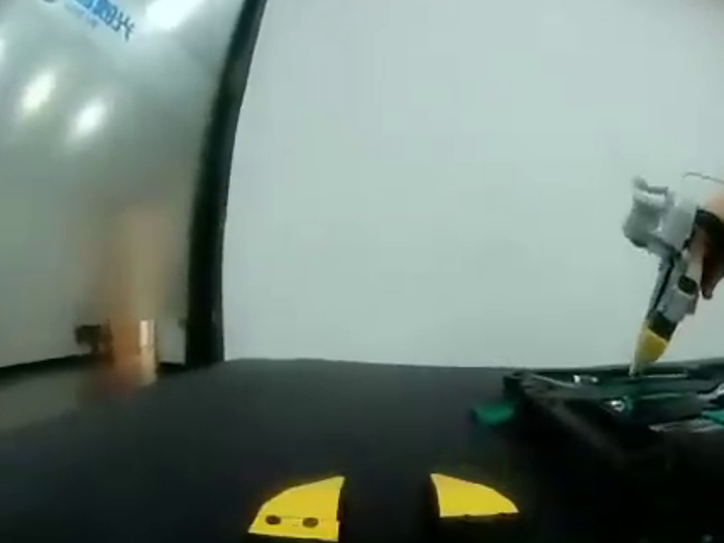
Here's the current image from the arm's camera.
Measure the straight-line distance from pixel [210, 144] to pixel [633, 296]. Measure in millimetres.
about 902 mm
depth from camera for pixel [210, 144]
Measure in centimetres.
about 67 cm
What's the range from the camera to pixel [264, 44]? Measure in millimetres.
about 722 mm
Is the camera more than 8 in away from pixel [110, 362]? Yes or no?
yes
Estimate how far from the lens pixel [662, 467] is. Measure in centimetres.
about 11 cm
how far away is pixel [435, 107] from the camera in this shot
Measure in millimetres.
about 645 mm
